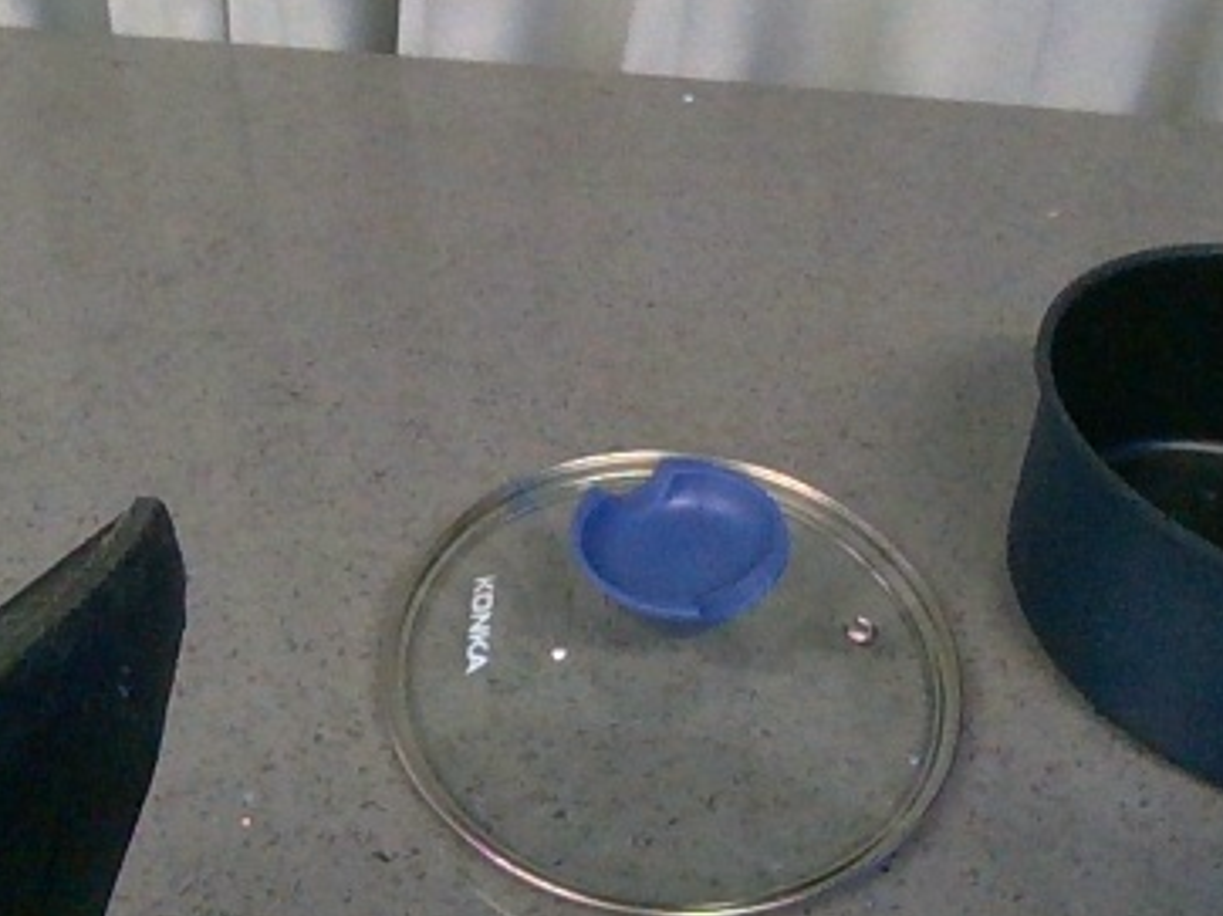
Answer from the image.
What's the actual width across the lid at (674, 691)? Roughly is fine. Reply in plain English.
Approximately 16 centimeters.

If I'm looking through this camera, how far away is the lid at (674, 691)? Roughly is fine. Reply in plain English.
39 centimeters.

